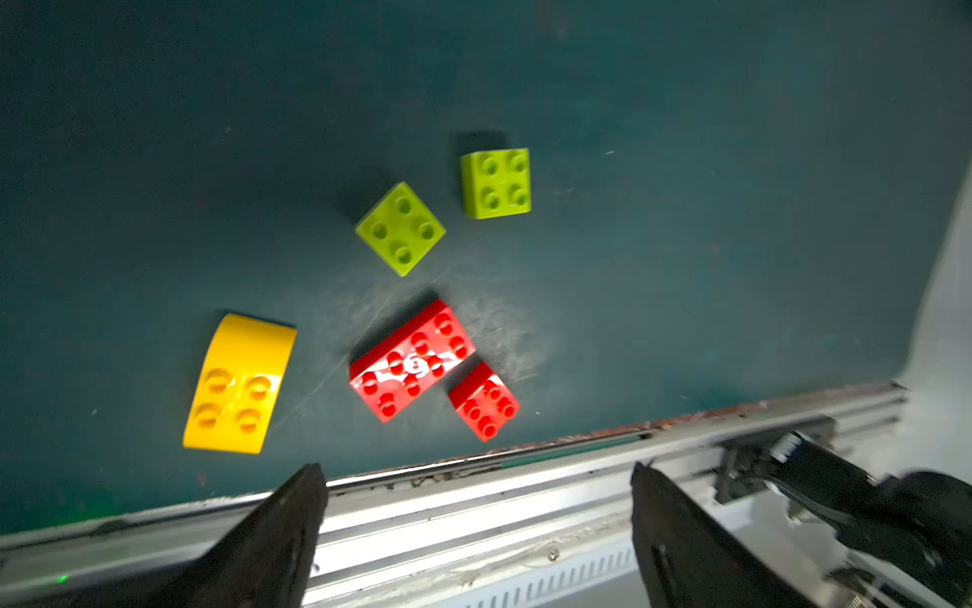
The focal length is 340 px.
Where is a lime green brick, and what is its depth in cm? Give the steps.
Location: (400, 226)
Opposite edges: (377, 204), (426, 253)
Apparent size = √((426 - 377)² + (253 - 204)²) = 69 px
Real size ≈ 3.2 cm
Depth = focal length × real size / apparent size = 340 × 3.2 / 69 = 15.8 cm
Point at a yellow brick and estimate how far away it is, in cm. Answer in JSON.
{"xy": [251, 345], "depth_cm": 15.9}
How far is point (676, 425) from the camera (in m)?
0.30
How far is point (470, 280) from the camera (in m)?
0.20
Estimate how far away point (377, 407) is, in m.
0.18
